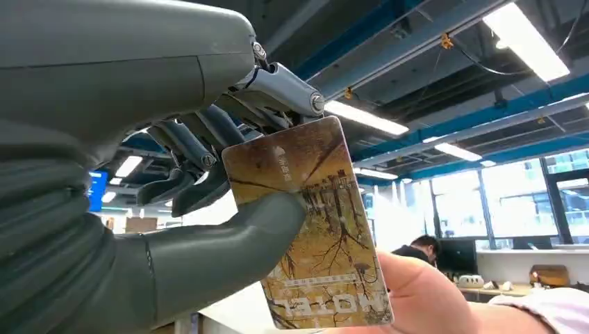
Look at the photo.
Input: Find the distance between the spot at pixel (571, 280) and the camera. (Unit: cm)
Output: About 174.3 cm
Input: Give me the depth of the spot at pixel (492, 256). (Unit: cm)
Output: About 208.4 cm
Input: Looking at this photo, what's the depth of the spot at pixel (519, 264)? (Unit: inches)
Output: About 76.8 in
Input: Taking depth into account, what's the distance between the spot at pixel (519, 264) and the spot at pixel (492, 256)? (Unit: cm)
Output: About 16.7 cm
